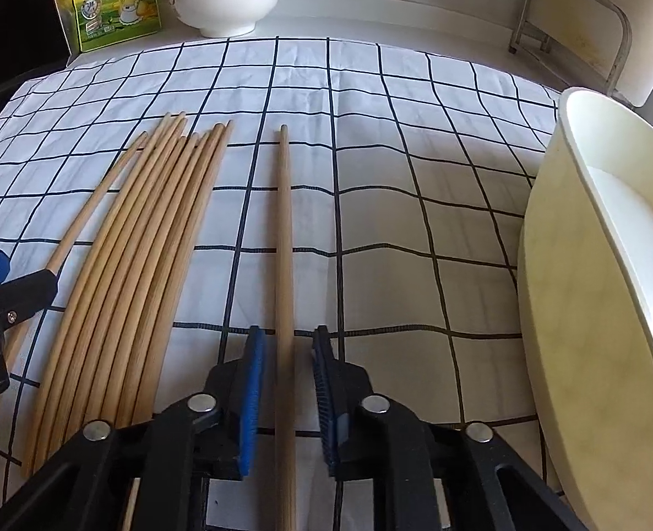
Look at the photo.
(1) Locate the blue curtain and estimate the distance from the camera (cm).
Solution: not visible
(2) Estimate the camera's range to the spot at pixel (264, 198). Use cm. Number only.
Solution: 16.6
